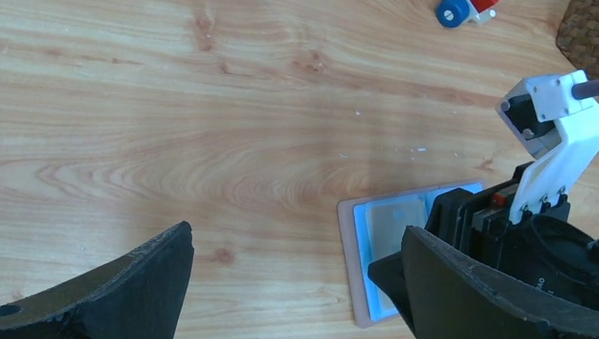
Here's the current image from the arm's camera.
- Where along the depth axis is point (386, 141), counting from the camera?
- 362 mm
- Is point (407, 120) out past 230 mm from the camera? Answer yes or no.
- yes
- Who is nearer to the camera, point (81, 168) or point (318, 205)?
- point (81, 168)
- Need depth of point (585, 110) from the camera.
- 204 mm
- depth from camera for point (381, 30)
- 372 mm
